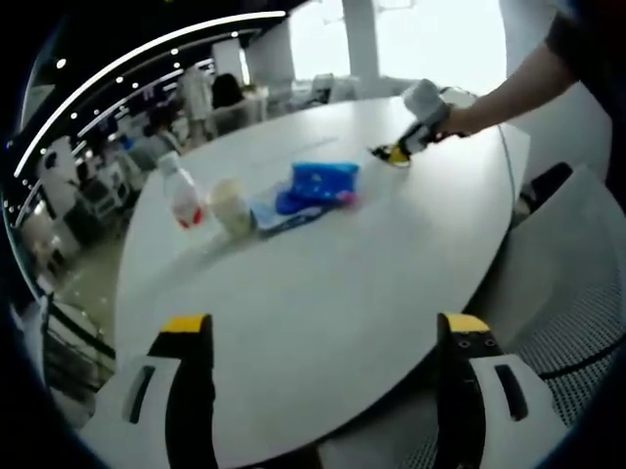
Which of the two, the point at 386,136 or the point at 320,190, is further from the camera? The point at 386,136 is the more distant one.
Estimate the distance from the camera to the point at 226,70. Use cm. The camera is 367.4 centimetres from the point at 226,70.
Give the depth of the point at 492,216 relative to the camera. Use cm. Approximately 30.3 centimetres.
